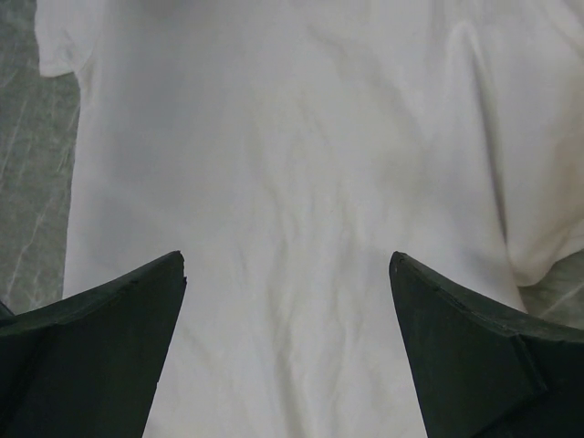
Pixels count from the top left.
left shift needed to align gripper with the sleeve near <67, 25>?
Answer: Yes
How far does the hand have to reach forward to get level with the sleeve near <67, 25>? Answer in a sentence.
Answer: The sleeve near <67, 25> lies ahead of the gripper tips, along the gripper axis, by 31.9cm.
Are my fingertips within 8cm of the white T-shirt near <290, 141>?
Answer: No
